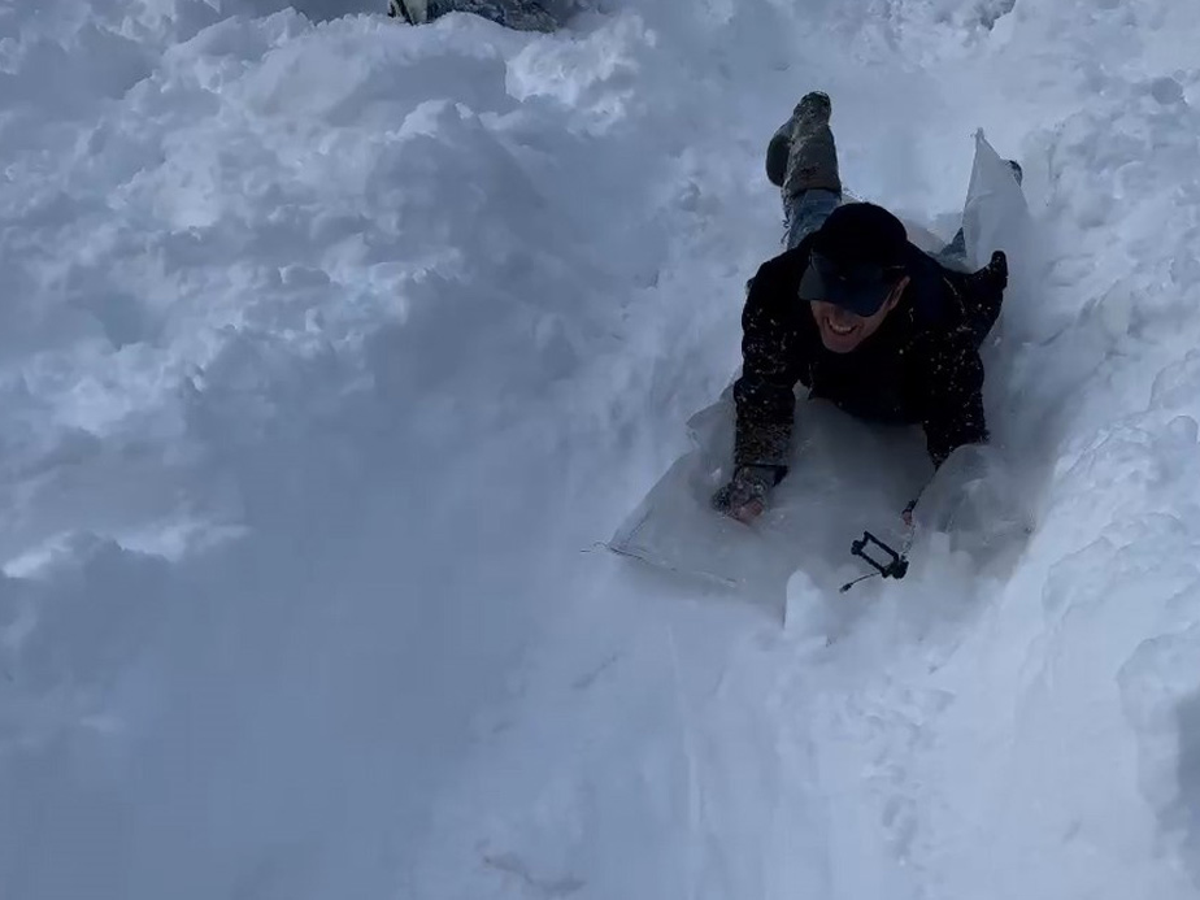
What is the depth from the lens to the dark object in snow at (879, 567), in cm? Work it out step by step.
Edges: (840, 591), (911, 535)
Actual span across the line of sight ≈ 21.8 cm
Span in the image = √((911 − 840)² + (591 − 535)²) = 90 px
Focal length ≈ 1190 px
Depth = focal length × actual span / span in the image = 1190 × 21.8 / 90 = 288.2 cm
